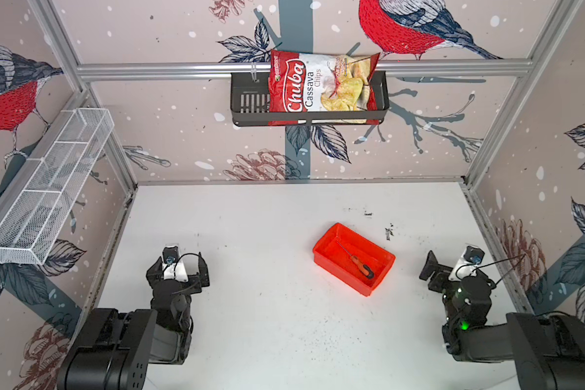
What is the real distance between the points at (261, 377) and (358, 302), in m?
0.313
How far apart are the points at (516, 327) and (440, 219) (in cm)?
66.2
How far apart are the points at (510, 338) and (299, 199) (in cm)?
77.6
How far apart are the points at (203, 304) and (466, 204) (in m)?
0.889
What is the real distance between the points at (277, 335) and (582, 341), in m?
0.606
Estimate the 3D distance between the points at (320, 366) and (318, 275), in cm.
24.5
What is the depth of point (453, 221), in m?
1.128
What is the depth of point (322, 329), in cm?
90.2
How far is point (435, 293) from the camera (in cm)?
96.7
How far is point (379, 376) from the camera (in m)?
0.839
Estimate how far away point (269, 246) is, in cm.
106.4
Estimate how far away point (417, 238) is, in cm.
107.9
